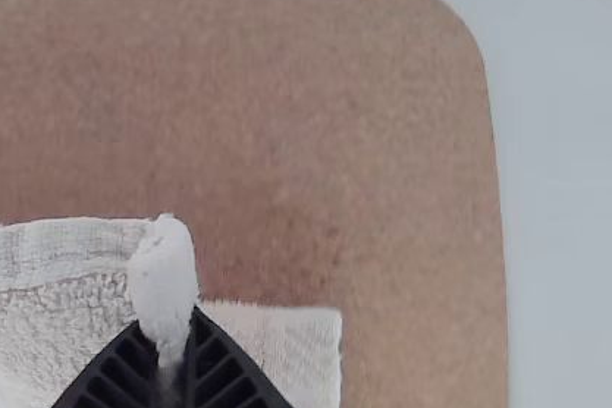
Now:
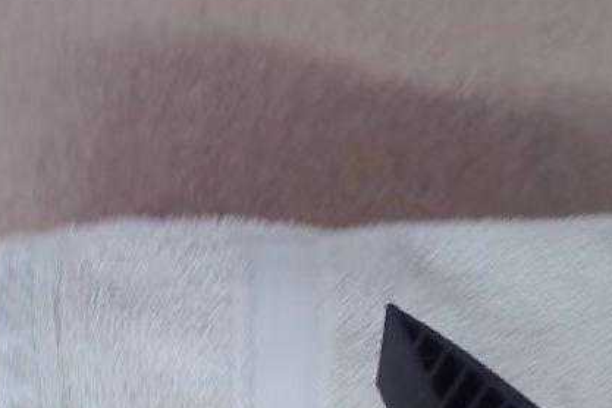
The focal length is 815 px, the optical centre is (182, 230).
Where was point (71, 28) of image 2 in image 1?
out of view
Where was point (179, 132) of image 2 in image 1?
out of view
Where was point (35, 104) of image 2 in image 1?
out of view
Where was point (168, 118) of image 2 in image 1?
out of view
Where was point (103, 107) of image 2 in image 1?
out of view
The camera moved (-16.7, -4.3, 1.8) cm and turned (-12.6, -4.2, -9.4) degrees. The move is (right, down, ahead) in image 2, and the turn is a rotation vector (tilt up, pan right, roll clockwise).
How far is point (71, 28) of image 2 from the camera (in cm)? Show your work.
In image 1: out of view, so can't triangulate
Estimated depth ~ 25.0 cm
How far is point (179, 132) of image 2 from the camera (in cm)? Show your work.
In image 1: out of view, so can't triangulate
Estimated depth ~ 24.7 cm
